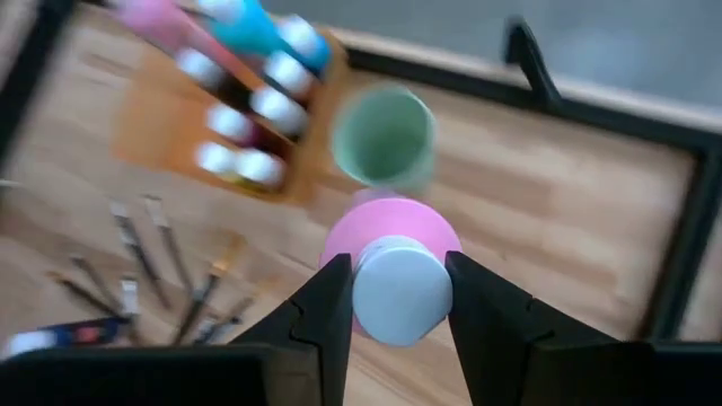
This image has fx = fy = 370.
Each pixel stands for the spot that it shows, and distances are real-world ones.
**how far away is point <380, 94> from point <336, 350>**
about 252 mm

**how far away is point <128, 120> from point <289, 121>**
about 234 mm

**how far away is point <578, 51> from point <329, 306>**
about 1360 mm

**How far is point <329, 306> from me, looking through this camera?**
about 72 mm

**How far is point <128, 120> from where the picture was taken?**
about 435 mm

**Tell me if point <578, 51> is beyond 1500 mm from the camera. Write 1 for yes and 0 for no.**
0

